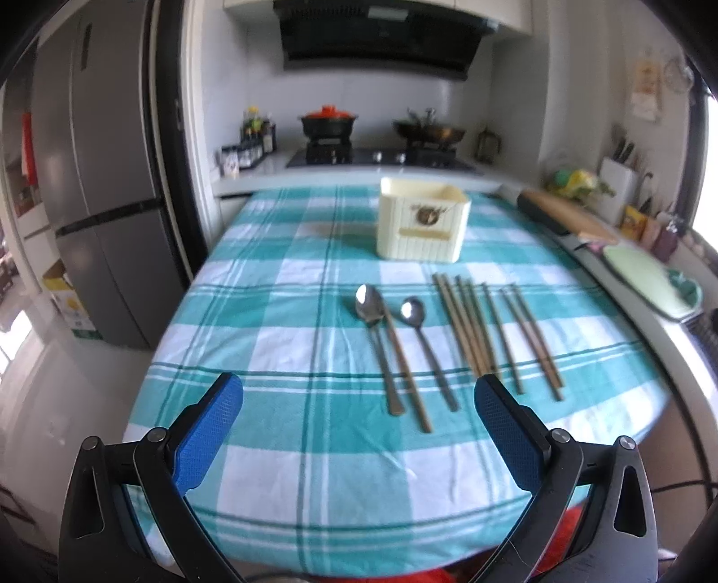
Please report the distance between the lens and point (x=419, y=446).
24.4cm.
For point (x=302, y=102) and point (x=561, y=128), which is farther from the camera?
Looks like point (x=302, y=102).
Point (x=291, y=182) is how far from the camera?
About 83.7cm.
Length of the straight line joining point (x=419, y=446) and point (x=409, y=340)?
Looks like 15.0cm.
